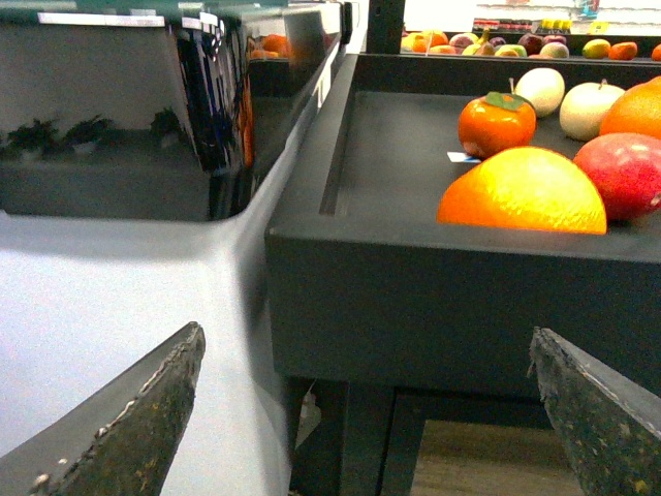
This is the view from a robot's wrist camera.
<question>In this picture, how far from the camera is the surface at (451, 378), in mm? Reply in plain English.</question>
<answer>The surface at (451, 378) has a depth from the camera of 195 mm.</answer>
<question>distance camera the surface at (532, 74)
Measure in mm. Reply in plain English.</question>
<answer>The z-distance from the camera to the surface at (532, 74) is 561 mm.</answer>
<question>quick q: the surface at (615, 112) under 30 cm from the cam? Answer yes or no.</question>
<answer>No.</answer>
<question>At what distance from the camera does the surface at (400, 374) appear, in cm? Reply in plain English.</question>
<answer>The surface at (400, 374) lies at roughly 19.7 cm from the camera.</answer>
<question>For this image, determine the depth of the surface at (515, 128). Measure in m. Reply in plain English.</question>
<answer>The camera sees the surface at (515, 128) at a depth of 0.428 m.</answer>
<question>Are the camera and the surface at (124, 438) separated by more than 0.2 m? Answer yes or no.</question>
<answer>No.</answer>
